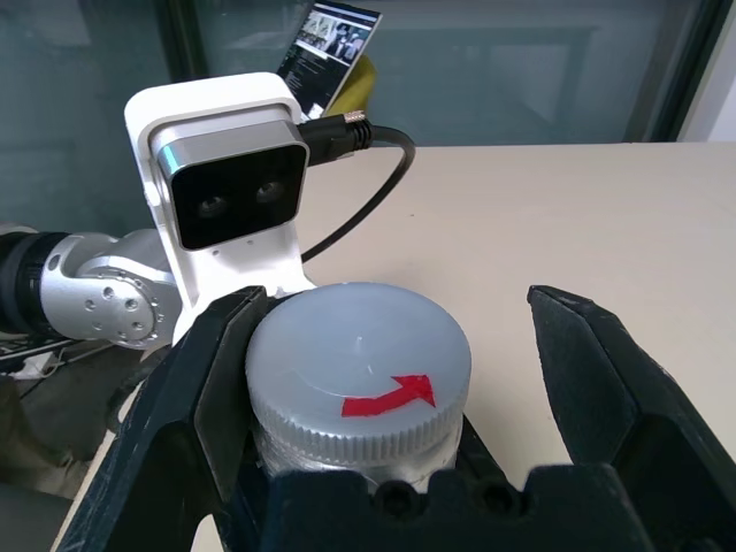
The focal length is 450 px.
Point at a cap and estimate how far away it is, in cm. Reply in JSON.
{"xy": [359, 332], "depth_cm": 10.9}
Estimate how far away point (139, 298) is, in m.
0.23
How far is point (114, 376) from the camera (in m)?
1.26
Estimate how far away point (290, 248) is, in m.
0.20
